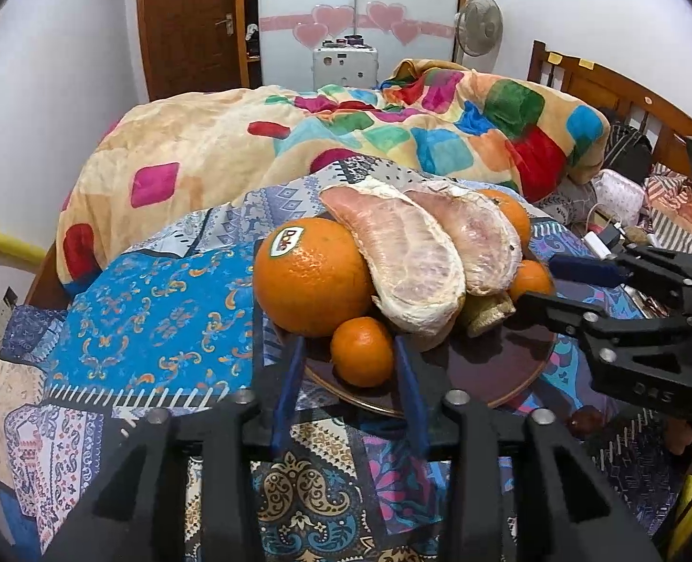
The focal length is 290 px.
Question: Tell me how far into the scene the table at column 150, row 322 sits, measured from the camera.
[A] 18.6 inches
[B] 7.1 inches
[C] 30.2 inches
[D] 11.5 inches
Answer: B

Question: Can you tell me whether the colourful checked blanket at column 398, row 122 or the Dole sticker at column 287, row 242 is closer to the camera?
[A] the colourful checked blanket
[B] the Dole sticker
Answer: B

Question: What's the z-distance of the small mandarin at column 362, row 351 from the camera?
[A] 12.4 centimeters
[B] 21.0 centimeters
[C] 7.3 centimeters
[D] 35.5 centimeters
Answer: A

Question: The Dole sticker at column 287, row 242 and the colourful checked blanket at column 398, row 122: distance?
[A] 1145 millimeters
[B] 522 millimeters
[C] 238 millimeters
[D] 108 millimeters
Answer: B

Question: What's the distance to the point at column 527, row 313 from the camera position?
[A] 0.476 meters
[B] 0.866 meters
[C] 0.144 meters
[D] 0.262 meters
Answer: C

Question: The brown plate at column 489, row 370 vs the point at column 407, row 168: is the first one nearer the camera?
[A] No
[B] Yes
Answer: B

